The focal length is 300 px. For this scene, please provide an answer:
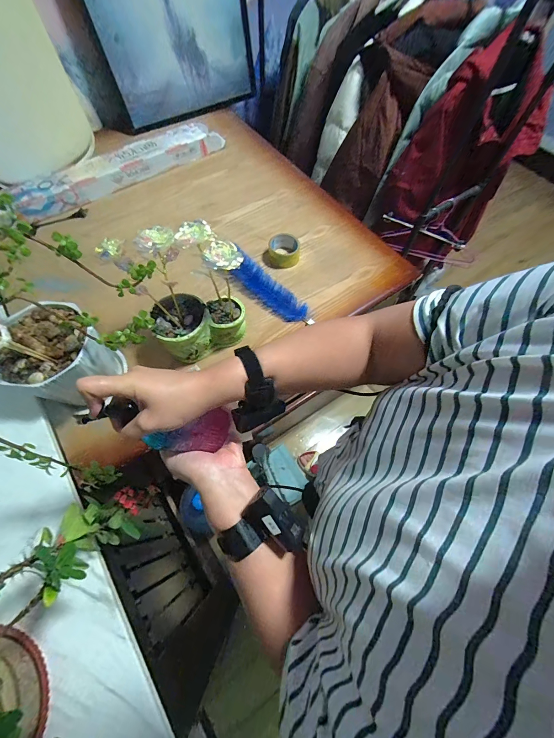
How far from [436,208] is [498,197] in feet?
4.84

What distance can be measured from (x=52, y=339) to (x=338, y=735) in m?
0.67

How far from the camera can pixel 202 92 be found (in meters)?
1.12

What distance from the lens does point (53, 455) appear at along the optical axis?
0.57m

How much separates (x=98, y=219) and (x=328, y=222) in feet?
2.27

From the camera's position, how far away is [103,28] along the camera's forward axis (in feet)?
2.93

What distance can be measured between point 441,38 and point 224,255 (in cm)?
90.3

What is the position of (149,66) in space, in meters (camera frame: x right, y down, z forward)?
(-0.418, -0.990, 0.995)

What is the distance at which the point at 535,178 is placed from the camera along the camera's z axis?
183.3cm

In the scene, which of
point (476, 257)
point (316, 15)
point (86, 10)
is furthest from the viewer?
point (476, 257)

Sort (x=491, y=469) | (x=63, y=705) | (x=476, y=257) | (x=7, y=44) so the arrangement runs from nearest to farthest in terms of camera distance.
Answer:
(x=491, y=469), (x=63, y=705), (x=7, y=44), (x=476, y=257)

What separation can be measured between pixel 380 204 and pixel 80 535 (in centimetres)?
116.9

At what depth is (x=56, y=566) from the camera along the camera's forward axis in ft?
1.19

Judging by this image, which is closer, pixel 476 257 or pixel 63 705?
pixel 63 705

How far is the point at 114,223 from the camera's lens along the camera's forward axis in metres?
0.92

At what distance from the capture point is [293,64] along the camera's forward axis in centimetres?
115.4

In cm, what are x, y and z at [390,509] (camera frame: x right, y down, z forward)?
(9.5, 11.8, 25.5)

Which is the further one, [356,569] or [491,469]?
[356,569]

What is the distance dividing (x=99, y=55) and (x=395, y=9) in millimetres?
885

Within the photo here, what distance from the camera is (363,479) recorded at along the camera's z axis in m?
0.31

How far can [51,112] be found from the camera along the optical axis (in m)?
0.86

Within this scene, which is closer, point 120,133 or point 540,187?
point 120,133

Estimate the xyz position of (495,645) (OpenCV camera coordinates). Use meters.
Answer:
(0.109, 0.138, 0.152)
